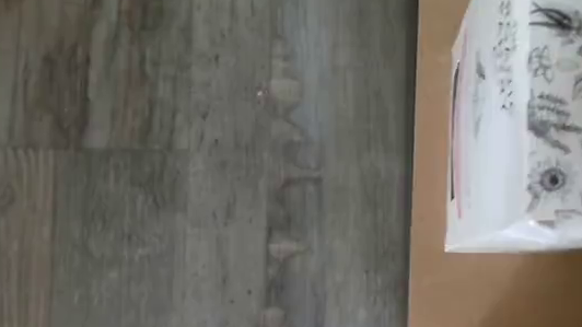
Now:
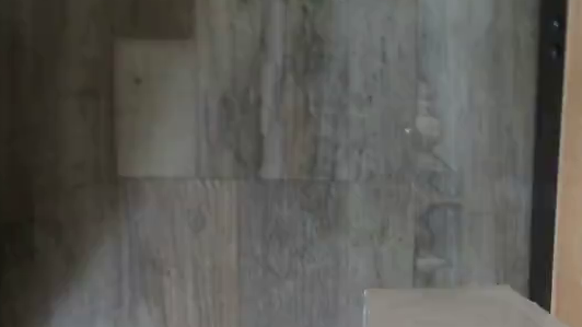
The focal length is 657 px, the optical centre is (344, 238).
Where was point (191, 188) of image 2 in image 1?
[2, 158]
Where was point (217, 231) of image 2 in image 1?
[28, 208]
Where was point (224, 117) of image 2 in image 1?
[46, 77]
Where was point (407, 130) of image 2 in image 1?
[259, 94]
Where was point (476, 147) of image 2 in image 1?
[339, 113]
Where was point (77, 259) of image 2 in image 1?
out of view
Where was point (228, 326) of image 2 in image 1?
[34, 325]
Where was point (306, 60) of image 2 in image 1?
[144, 15]
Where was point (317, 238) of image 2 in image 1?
[149, 218]
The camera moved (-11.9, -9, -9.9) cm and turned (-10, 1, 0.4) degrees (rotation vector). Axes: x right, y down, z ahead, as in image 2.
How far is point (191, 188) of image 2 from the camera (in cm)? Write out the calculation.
Match in image 1: (2, 158)
Lens distortion: small
Corrected for the turn = (2, 158) rotated by (10, -1, -0.4) degrees = (-27, 39)
Shift in x = -27 - 191 = -218 px
Pixels from centre = -27 - 344 = -371 px
Depth = (focal length × move right - pixels from centre × move ahead) / shift = (657 × (-11.9) - (-371) × (-9.9)) / (-218) = (-7818.3 - 3672.9) / (-218) = -11491.2 / (-218) = 52.7 cm
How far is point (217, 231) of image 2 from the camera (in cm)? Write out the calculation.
Match in image 1: (28, 208)
Lens distortion: small
Corrected for the turn = (28, 208) rotated by (10, -1, -0.4) degrees = (5, 93)
Shift in x = 5 - 217 = -212 px
Pixels from centre = 5 - 344 = -339 px
Depth = (focal length × move right - pixels from centre × move ahead) / shift = (657 × (-11.9) - (-339) × (-9.9)) / (-212) = (-7818.3 - 3356.1) / (-212) = -11174.4 / (-212) = 52.7 cm
